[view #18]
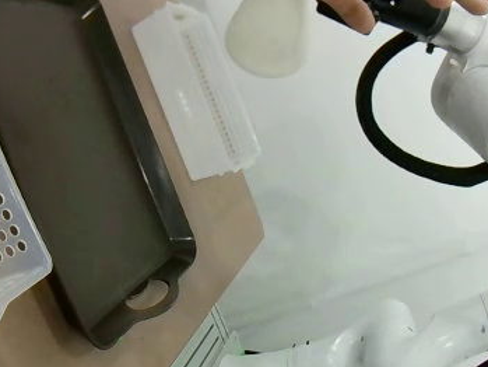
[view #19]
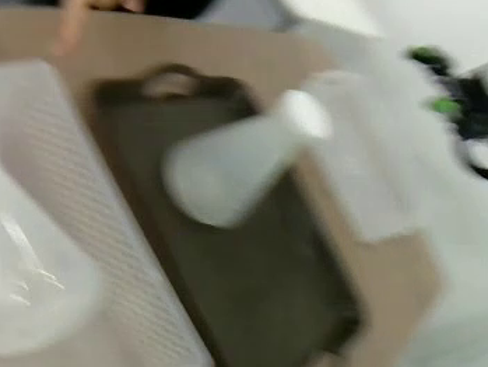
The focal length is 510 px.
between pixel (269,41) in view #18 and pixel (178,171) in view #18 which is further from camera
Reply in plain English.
That would be pixel (178,171) in view #18.
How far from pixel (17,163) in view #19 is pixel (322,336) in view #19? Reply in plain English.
I get 41.9 cm.
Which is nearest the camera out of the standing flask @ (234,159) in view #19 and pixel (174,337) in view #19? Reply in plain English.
Pixel (174,337) in view #19 is the nearer one.
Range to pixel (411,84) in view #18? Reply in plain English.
It's about 160.7 cm away.
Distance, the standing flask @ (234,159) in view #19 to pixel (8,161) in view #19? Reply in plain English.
Roughly 21.8 cm.
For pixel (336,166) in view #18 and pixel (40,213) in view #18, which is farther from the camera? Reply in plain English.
Pixel (336,166) in view #18.
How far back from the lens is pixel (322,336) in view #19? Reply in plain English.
I'd estimate 61.9 cm.
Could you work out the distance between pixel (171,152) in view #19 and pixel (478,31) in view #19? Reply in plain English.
Looks like 126.5 cm.
